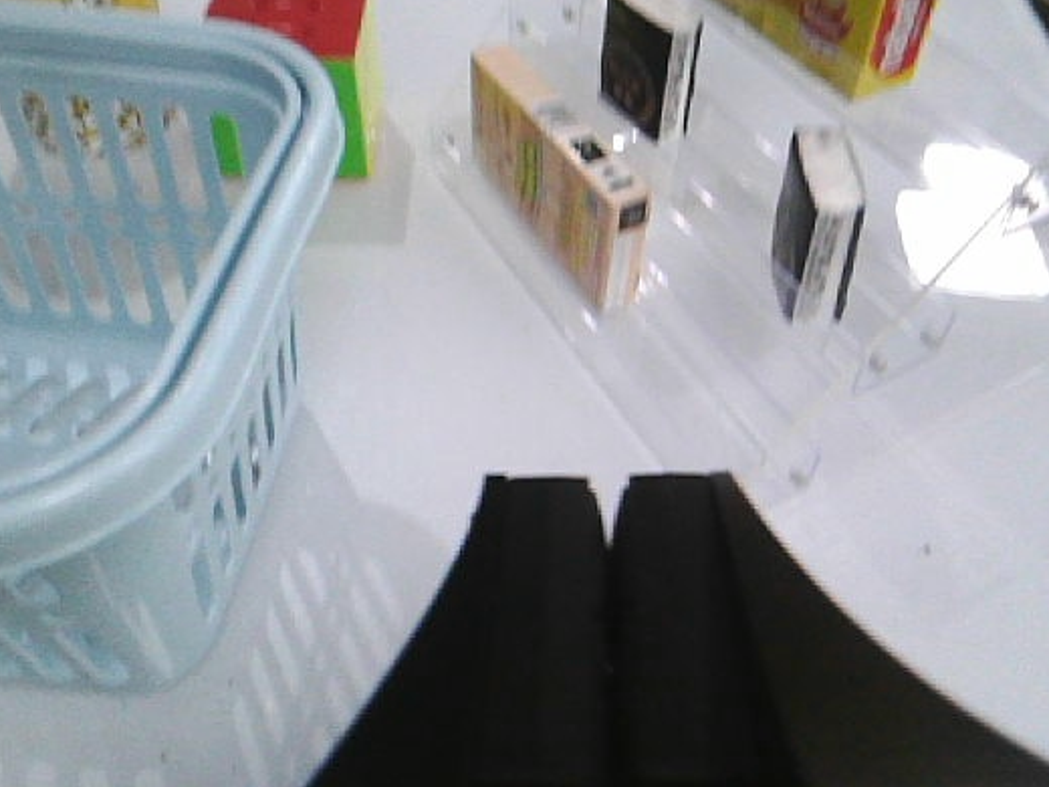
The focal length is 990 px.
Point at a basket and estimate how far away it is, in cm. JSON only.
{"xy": [124, 329], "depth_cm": 48.0}
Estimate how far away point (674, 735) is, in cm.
7.6
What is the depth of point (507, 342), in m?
0.526
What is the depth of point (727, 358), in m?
0.531
